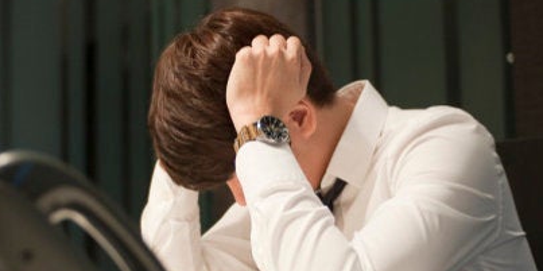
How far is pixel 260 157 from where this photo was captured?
112cm

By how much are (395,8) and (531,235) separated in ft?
5.53

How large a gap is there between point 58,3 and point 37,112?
1.92 ft

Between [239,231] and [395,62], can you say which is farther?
[395,62]

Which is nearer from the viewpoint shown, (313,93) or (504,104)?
(313,93)

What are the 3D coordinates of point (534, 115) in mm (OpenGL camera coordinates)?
(809, 62, -2365)

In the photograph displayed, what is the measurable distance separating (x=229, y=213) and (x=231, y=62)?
1.70ft

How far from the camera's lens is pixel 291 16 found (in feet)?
10.4

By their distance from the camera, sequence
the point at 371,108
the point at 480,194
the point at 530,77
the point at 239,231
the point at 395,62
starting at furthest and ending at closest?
the point at 395,62
the point at 530,77
the point at 239,231
the point at 371,108
the point at 480,194

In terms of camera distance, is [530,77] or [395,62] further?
[395,62]

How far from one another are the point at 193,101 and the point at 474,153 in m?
0.47

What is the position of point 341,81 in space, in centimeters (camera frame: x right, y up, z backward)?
(28, 22, -311)

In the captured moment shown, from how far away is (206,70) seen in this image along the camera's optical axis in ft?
4.22

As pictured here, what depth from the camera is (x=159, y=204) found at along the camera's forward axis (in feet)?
5.29

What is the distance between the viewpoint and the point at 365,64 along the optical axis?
9.89ft

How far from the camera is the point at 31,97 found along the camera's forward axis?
12.7 feet

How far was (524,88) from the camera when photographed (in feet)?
7.86

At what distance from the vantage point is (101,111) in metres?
4.05

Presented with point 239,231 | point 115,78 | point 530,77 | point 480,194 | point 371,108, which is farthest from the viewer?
point 115,78

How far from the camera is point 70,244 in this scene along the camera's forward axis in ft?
1.59

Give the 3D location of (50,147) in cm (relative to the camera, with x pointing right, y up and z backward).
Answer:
(-114, -6, -390)

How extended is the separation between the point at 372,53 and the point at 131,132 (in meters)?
1.65

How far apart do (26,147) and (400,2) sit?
6.83 ft
